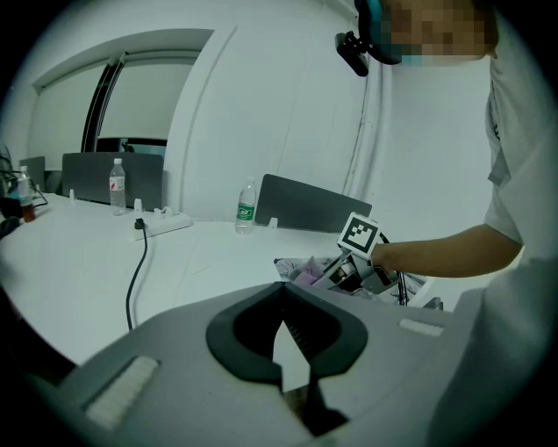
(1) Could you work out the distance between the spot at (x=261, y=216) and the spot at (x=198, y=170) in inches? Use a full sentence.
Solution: The segment joining the spot at (x=261, y=216) and the spot at (x=198, y=170) has a length of 14.9 inches.
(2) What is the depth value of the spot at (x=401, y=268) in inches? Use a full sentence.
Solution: The estimated depth of the spot at (x=401, y=268) from the camera is 7.3 inches.
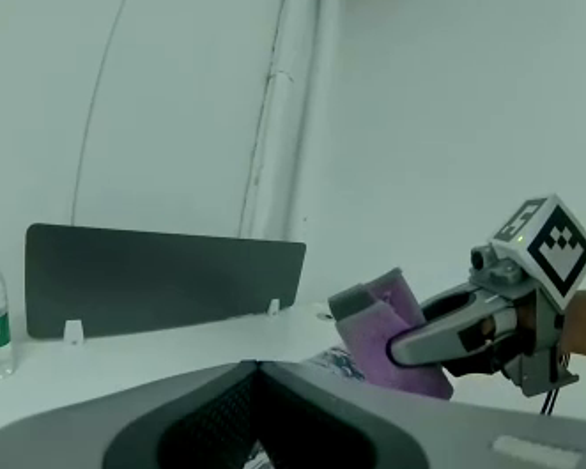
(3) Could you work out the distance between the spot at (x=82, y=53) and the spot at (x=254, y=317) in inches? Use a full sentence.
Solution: The segment joining the spot at (x=82, y=53) and the spot at (x=254, y=317) has a length of 34.1 inches.
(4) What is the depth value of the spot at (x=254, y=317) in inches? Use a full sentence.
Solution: The estimated depth of the spot at (x=254, y=317) from the camera is 32.7 inches.
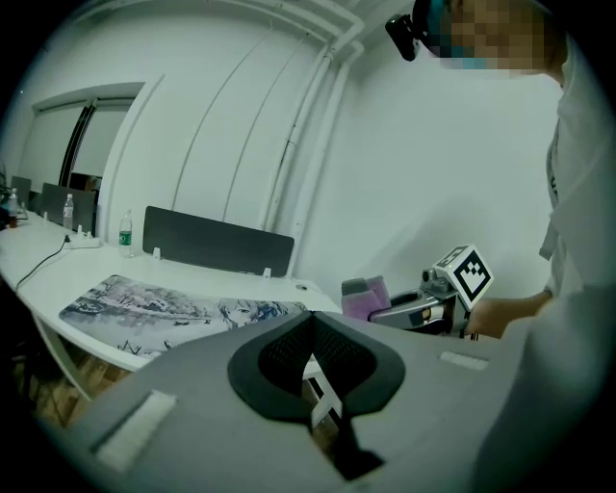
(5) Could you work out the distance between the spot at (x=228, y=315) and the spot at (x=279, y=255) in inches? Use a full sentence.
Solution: The segment joining the spot at (x=228, y=315) and the spot at (x=279, y=255) has a length of 17.4 inches.
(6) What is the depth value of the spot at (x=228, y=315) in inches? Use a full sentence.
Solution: The estimated depth of the spot at (x=228, y=315) from the camera is 15.6 inches.
